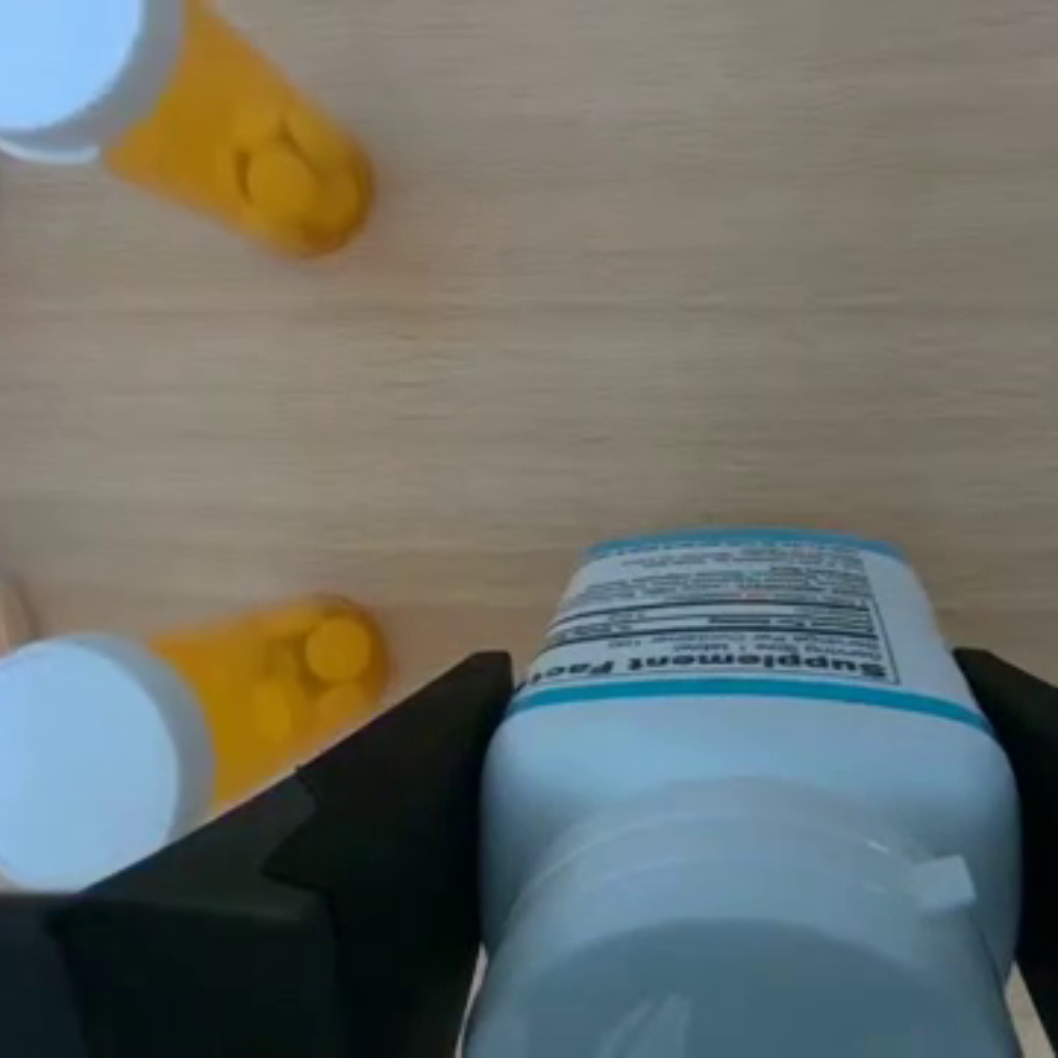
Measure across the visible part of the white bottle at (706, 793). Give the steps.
Actual size ~ 4.4 cm
Edges: (486, 793), (1015, 793)
Size in the image = 1015 - 486 = 529 px
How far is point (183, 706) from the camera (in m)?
0.096
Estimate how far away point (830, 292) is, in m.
0.142
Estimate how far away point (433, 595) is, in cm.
15.2
